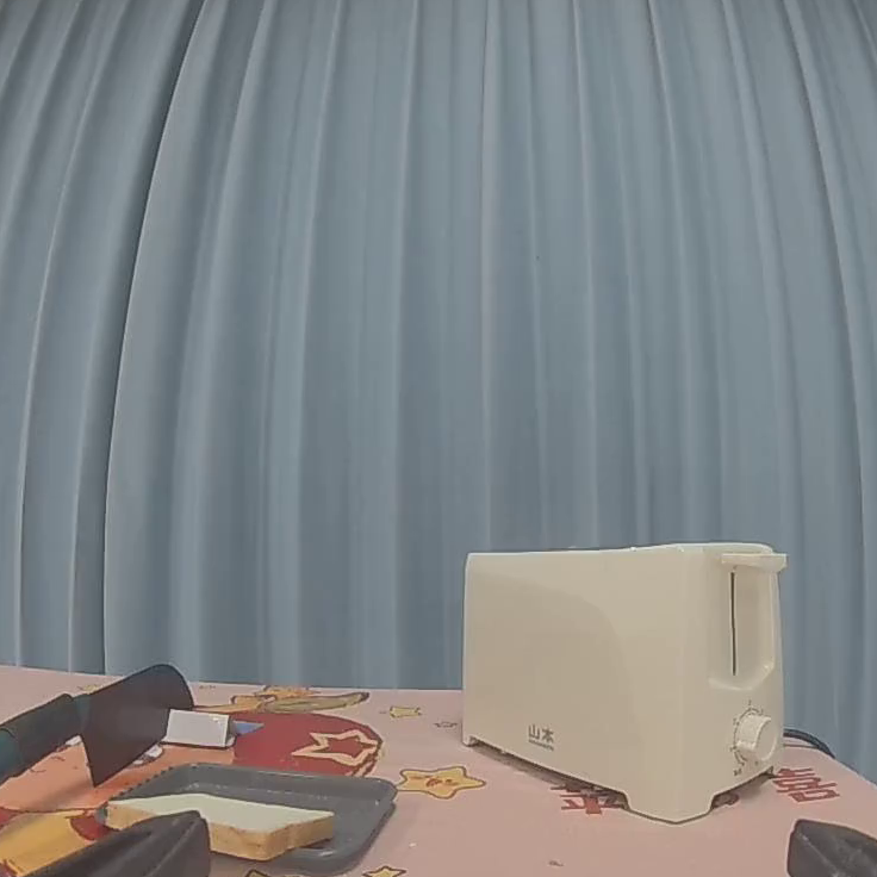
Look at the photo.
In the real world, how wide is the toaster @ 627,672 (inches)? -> It's about 5.9 in across.
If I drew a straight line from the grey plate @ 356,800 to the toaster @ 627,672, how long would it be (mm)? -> That's roughly 185 mm.
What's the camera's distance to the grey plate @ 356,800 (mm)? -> Estimated at 360 mm.
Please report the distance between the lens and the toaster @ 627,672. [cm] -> It's roughly 36.0 cm from the lens.
